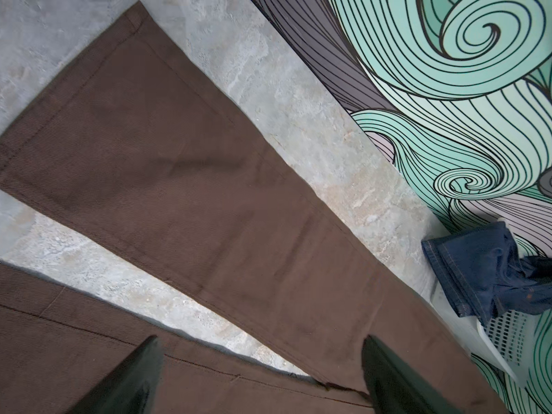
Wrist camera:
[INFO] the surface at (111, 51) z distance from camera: 23.4 cm
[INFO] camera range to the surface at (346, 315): 41.6 cm
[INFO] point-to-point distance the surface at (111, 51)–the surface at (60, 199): 15.0 cm
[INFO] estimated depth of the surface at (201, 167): 28.2 cm
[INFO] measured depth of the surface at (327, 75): 41.9 cm
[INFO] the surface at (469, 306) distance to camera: 47.5 cm
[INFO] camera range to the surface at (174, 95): 26.8 cm
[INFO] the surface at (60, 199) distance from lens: 20.5 cm
